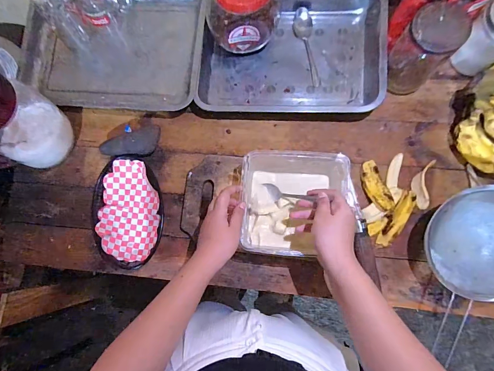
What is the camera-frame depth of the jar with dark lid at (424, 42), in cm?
51.6
